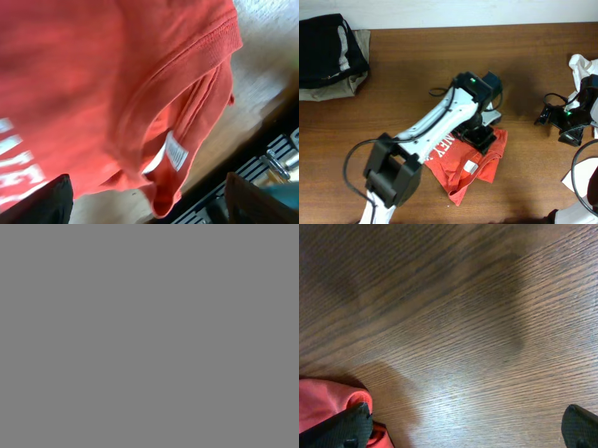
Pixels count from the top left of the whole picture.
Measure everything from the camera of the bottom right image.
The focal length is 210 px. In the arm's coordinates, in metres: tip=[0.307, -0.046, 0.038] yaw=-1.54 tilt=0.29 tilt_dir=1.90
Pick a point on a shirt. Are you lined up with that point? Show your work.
Shirt: pixel (303, 410)
Spot straight below the gripper: (487, 355)
Offset right in the picture ≈ -0.177 m
Offset up in the picture ≈ -0.086 m
Picture right, in the arm's axes = (cos(yaw), sin(yaw)) = (cos(-1.54), sin(-1.54)) = (0.031, -1.000)
Picture up, in the arm's axes = (-sin(yaw), cos(yaw)) = (1.000, 0.031)
Move = offset right · picture right + offset up · picture up = -0.177 · (0.031, -1.000) + (-0.086) · (1.000, 0.031) = (-0.091, 0.174) m
Goal = tip + move = (0.307, -0.046) + (-0.091, 0.174) = (0.216, 0.128) m
Length of the move = √((-0.091)² + 0.174²) = 0.196 m
Lined up (within 0.02 m)? 0.196 ≥ 0.02, so no
